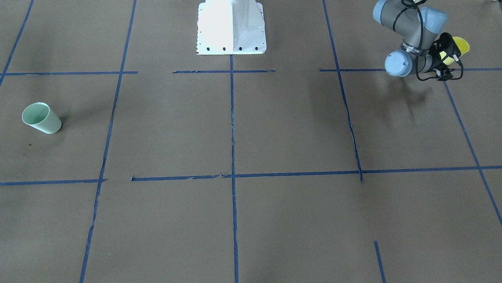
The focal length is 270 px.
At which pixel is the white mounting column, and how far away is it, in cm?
(224, 27), 100.4 cm
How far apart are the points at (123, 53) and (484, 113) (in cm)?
132.8
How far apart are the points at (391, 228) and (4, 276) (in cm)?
105.3
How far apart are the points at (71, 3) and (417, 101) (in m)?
1.392
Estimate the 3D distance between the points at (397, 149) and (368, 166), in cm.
12.5
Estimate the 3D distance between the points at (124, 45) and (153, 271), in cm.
80.2
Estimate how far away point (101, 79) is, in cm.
96.1
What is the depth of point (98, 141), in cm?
85.9
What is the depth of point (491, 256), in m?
0.775
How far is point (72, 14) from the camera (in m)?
1.072
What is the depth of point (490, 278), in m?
0.750
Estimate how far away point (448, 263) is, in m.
0.754
